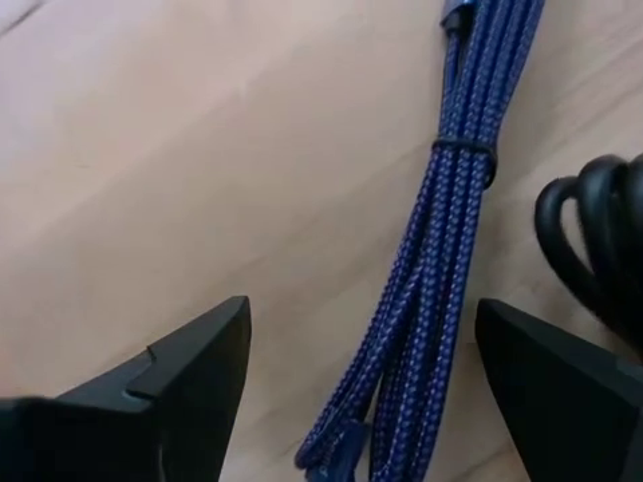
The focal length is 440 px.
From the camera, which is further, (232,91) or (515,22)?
(232,91)

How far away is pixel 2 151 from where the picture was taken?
0.147 meters

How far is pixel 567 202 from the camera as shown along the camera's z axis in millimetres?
110

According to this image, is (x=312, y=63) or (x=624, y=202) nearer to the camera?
(x=624, y=202)

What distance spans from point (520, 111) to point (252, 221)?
8.2 centimetres

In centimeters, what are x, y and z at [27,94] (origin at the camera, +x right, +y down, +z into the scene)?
(-9.8, -4.9, 14.7)

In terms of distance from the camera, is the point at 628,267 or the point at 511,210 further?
the point at 511,210

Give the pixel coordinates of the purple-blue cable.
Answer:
(442, 255)

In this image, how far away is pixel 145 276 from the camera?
132mm

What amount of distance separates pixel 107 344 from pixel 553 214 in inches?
5.07

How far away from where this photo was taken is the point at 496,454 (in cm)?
11.0

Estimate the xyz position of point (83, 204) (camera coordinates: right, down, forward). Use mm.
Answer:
(-75, -12, 139)

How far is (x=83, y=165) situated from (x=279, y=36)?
0.074 m

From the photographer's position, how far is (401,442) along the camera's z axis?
9.8 centimetres

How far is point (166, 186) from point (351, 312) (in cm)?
6.8

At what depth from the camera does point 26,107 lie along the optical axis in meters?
0.147

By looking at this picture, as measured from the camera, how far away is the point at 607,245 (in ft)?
0.299

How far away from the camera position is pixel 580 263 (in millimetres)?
98
